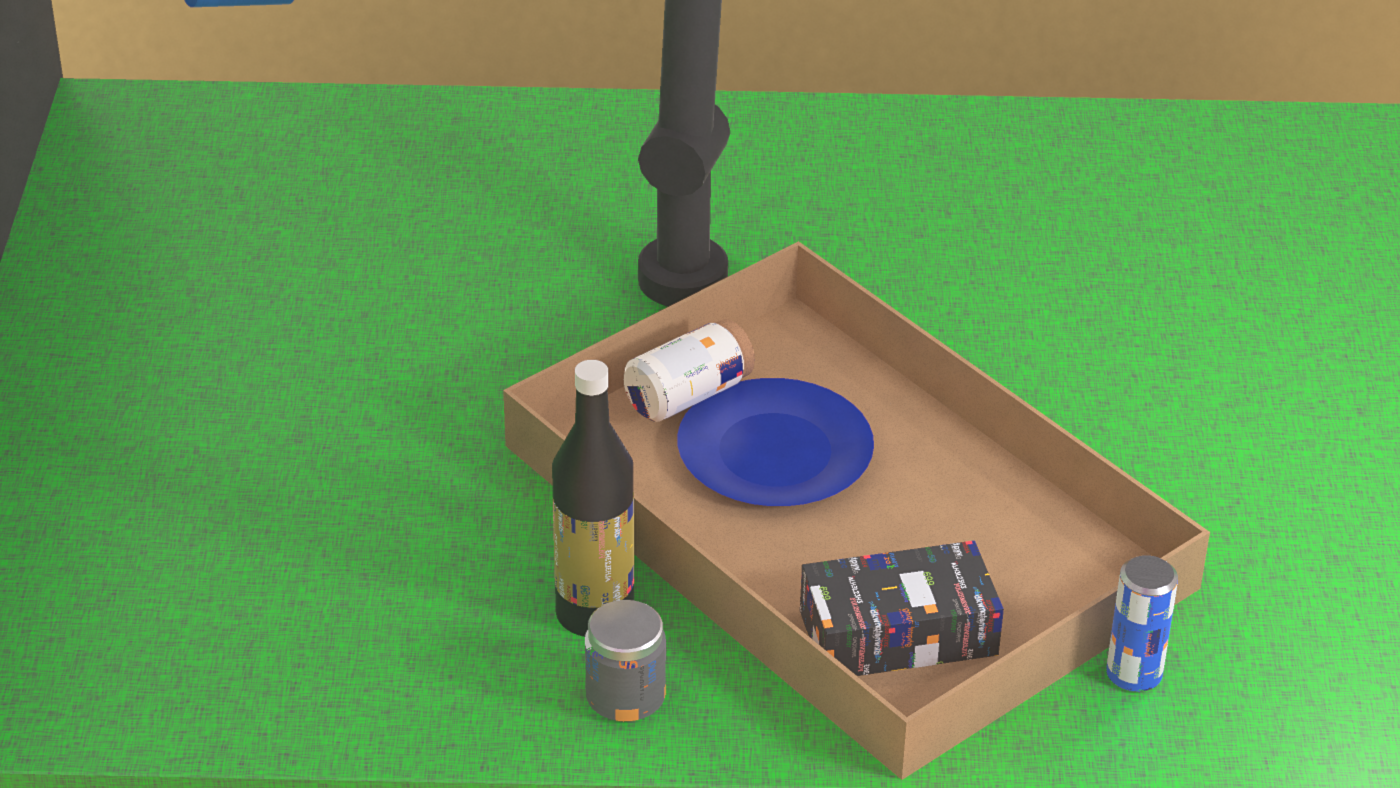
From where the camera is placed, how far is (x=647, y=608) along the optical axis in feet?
8.89

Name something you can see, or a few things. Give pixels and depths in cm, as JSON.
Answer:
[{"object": "plate", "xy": [776, 442], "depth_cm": 302.7}, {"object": "bottle", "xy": [592, 507], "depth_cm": 270.6}]

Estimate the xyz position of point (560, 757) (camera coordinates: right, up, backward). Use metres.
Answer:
(-0.128, -0.334, -2.694)

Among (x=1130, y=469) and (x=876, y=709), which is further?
(x=1130, y=469)

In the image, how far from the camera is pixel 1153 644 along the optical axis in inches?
107.23

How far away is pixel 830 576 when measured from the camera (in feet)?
9.15

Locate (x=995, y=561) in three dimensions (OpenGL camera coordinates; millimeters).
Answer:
(292, -166, -2899)

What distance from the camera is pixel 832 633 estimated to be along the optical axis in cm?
273.0

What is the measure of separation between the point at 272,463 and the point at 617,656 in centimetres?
51.8

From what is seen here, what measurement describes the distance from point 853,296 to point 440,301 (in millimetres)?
455

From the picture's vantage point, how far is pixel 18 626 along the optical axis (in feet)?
9.24

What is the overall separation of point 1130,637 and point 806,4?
263.8 centimetres

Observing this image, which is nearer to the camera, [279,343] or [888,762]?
[888,762]

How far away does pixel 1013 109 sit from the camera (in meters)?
3.51

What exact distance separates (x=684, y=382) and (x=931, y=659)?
1.361 feet

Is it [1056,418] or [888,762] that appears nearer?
[888,762]

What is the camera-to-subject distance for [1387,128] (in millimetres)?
3491

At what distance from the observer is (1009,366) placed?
3.14 metres
